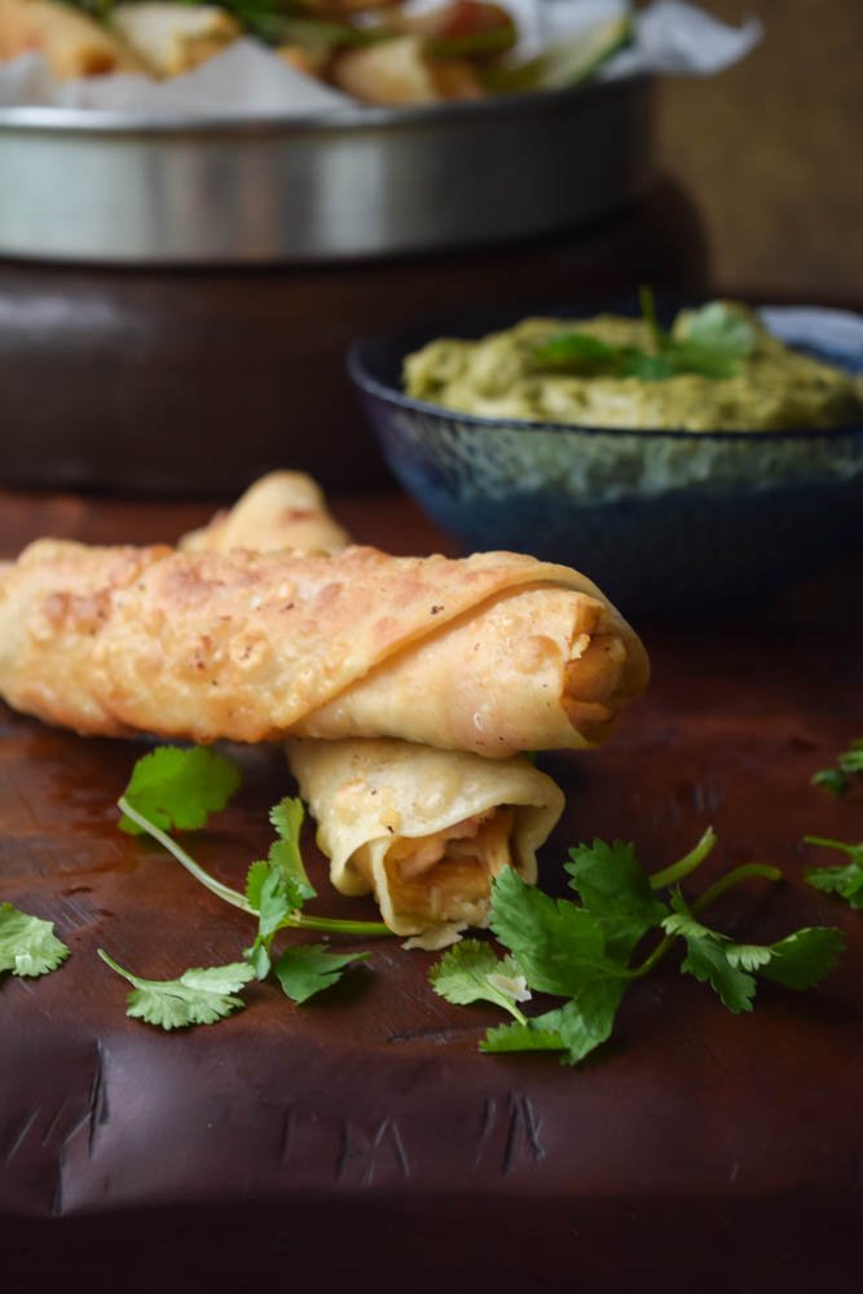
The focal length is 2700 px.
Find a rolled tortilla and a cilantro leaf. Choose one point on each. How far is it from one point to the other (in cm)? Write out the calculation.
Rolled tortilla: pixel (399, 783), depth ≈ 42.3 cm
Cilantro leaf: pixel (664, 352), depth ≈ 52.8 cm
Gap across the image ≈ 9.4 cm
Depth gap = 52.8 - 42.3 = 10.5 cm
Total distance = √(gap across the image² + depth gap²) = √(9.4² + 10.5²) = 14.1 cm
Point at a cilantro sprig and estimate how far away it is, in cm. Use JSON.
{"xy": [610, 949], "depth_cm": 40.2}
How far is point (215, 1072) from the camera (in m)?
0.389
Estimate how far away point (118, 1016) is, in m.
0.400
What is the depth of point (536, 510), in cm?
51.2
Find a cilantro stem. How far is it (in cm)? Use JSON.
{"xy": [236, 894], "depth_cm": 42.2}
